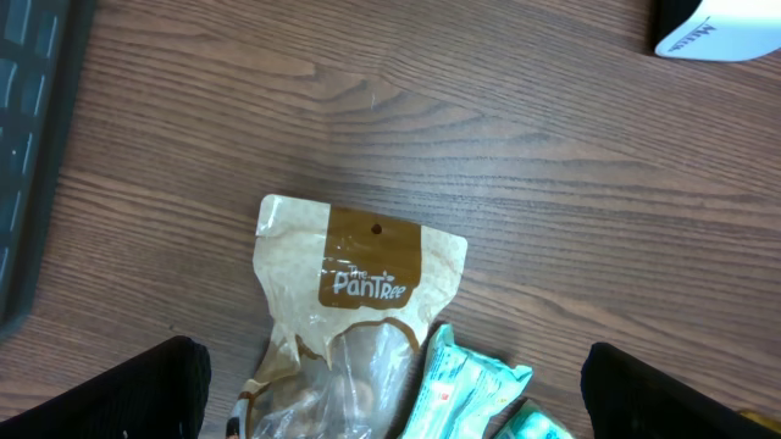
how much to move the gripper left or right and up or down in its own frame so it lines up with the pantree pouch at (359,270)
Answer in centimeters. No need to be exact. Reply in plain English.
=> To center the pantree pouch at (359,270) on the tool axis, the gripper moves 2 centimeters left and 7 centimeters down.
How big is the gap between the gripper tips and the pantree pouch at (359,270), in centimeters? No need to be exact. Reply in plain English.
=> The pantree pouch at (359,270) sits 16 centimeters from the gripper's fingertips.
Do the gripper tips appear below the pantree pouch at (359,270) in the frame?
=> Yes.
